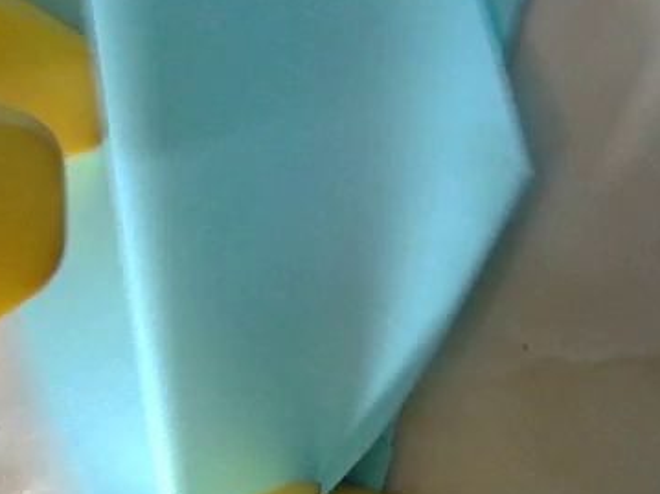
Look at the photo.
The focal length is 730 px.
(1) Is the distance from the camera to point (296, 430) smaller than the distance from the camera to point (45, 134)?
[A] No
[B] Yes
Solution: [A] No
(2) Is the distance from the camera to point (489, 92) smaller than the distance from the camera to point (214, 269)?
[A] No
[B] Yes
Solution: [B] Yes
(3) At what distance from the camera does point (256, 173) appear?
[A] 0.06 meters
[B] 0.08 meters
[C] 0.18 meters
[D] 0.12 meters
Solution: [B] 0.08 meters
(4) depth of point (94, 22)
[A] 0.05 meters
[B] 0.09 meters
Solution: [B] 0.09 meters
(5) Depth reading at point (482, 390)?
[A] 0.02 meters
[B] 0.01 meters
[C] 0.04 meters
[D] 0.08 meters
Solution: [D] 0.08 meters
